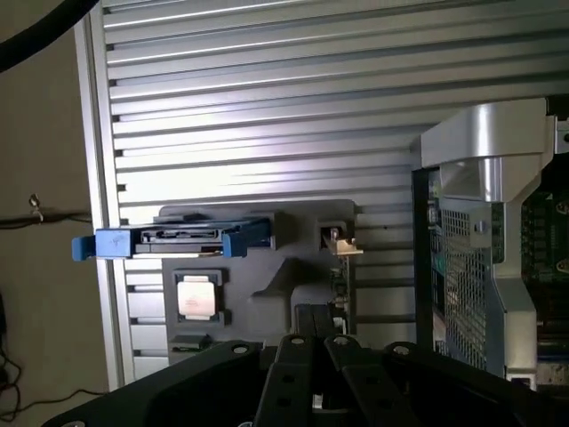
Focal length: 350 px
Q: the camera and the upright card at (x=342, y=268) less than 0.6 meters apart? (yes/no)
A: yes
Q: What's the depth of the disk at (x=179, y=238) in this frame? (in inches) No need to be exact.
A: 9 inches from the camera.
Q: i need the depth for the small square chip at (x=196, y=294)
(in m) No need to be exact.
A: Looks like 0.38 meters.
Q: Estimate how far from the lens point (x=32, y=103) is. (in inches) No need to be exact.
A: I'd estimate 54 inches.
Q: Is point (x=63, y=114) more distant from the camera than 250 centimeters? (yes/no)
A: no
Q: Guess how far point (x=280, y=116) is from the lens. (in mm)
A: Maybe 377 millimeters.
